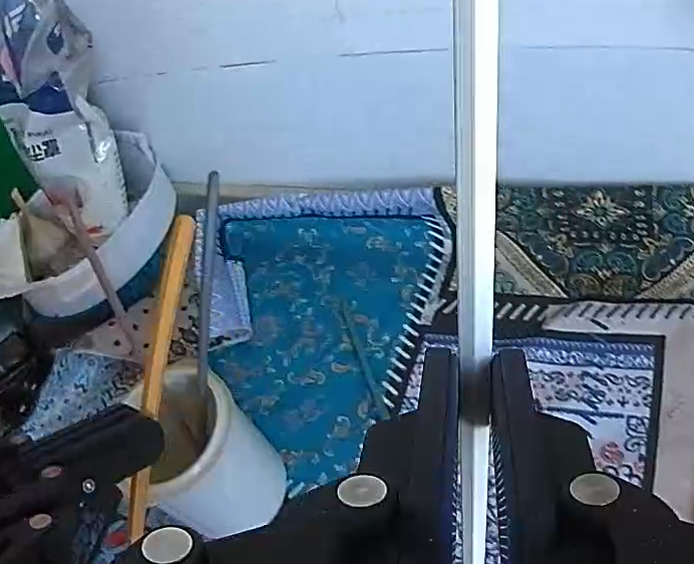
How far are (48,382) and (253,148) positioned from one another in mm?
272

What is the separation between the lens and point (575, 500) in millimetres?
74

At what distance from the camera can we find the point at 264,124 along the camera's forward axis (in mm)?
495

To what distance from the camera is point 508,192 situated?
16.55 inches

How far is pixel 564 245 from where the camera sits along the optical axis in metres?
0.442

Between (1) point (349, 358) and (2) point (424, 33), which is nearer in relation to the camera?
(2) point (424, 33)

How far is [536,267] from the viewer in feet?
1.477

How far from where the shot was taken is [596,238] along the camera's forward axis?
42.2 cm

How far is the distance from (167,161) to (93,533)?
47.8cm

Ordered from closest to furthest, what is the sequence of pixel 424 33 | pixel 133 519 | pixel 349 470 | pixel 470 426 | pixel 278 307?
pixel 470 426 → pixel 133 519 → pixel 424 33 → pixel 349 470 → pixel 278 307

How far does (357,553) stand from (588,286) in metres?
0.389

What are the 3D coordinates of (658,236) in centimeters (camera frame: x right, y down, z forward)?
(21.7, -2.9, 39.4)

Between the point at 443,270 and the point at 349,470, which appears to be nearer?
the point at 349,470

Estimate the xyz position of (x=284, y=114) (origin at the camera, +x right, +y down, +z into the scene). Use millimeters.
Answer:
(-52, -130, 476)

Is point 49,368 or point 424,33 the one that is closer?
point 424,33

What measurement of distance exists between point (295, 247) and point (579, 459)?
48.2 centimetres

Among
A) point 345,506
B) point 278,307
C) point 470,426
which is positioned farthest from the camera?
point 278,307

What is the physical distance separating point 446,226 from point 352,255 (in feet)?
0.294

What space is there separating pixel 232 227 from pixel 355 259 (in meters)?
0.129

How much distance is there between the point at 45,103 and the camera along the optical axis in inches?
15.98

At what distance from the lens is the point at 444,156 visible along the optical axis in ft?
1.454

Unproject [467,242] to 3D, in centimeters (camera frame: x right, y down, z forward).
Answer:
(2.1, -0.7, 10.4)

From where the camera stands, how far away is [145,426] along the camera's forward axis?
0.209m
